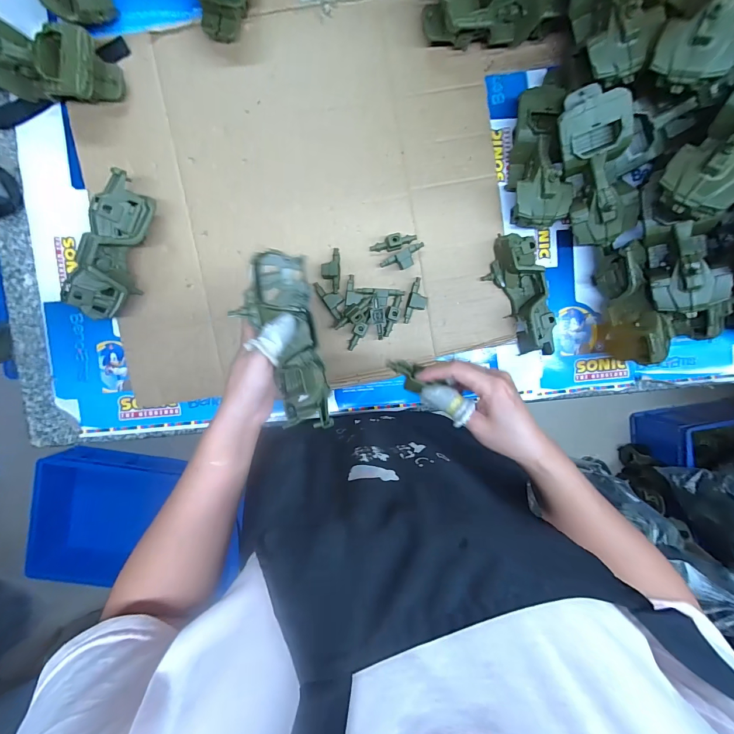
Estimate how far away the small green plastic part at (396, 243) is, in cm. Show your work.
Edges: (370, 251), (414, 234)
Actual size: about 7.0 cm
Apparent size = sqrt((414 - 370)^2 + (251 - 234)^2) = 47 px
Focal length: about 350 px
Distance from the camera = focal length * actual size / apparent size = 350 * 7.0 / 47 = 52.1 cm
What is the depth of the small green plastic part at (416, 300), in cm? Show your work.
Edges: (417, 276), (406, 323)
Actual size: about 7.2 cm
Apparent size = sqrt((417 - 406)^2 + (323 - 276)^2) = 48 px
Distance from the camera = focal length * actual size / apparent size = 350 * 7.2 / 48 = 52.5 cm
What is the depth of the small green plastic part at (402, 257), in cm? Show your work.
Edges: (380, 267), (423, 242)
Actual size: about 7.2 cm
Apparent size = sqrt((423 - 380)^2 + (267 - 242)^2) = 50 px
Distance from the camera = focal length * actual size / apparent size = 350 * 7.2 / 50 = 50.4 cm
